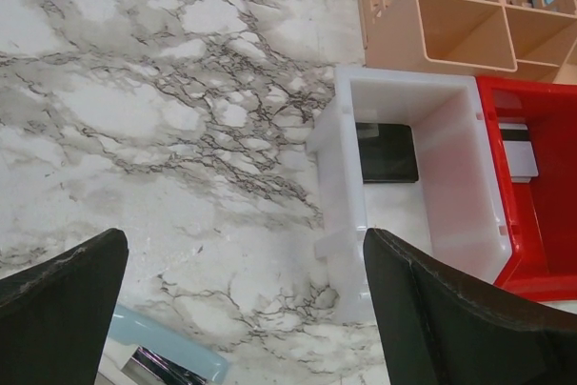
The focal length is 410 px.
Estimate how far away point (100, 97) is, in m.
0.33
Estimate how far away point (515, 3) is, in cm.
42.4
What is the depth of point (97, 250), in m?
0.12
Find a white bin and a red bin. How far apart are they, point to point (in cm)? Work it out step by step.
White bin: pixel (440, 212), depth ≈ 35.2 cm
Red bin: pixel (567, 210), depth ≈ 36.7 cm
Offset across the image ≈ 12.2 cm
Depth offset = 36.7 - 35.2 = 1.5 cm
Distance = √(offset across the image² + depth offset²) = √(12.2² + 1.5²) = 12.3 cm
